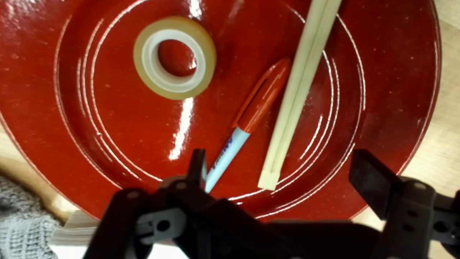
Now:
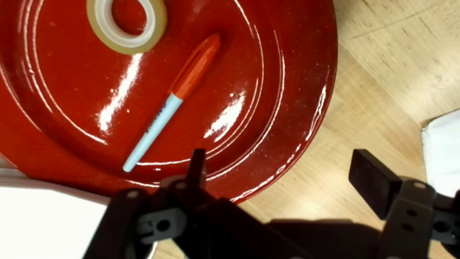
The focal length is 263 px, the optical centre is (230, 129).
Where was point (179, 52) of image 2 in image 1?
[235, 82]
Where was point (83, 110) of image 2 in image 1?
[152, 158]
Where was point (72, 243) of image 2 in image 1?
out of view
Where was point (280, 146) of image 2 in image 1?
hidden
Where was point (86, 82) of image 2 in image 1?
[149, 133]
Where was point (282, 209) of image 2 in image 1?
hidden
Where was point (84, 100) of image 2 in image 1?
[151, 149]
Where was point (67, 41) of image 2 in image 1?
[123, 99]
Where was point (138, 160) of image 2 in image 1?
hidden
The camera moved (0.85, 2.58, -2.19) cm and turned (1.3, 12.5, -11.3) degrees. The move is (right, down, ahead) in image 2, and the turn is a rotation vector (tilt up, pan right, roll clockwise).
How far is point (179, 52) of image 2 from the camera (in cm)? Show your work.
In image 1: (235, 82)
Lens distortion: small
Corrected for the turn = (235, 82) rotated by (-1.3, -12.5, 11.3) degrees = (186, 84)
Shift in y = 84 - 52 = 32 px
Pixels from centre = 84 - 129 = -45 px
Depth = (focal length × move down - pixels from centre × move ahead) / shift = (263 × 2.58 - (-45) × (-2.19)) / 32 = (678.54 - 98.55) / 32 = 579.99 / 32 = 18.1 cm
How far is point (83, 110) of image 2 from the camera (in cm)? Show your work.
In image 1: (152, 158)
Lens distortion: small
Corrected for the turn = (152, 158) rotated by (-1.3, -12.5, 11.3) degrees = (79, 144)
Shift in y = 144 - 110 = 34 px
Pixels from centre = 144 - 129 = 15 px
Depth = (focal length × move down - pixels from centre × move ahead) / shift = (263 × 2.58 - 15 × (-2.19)) / 34 = (678.54 - (-32.85)) / 34 = 711.39 / 34 = 20.9 cm
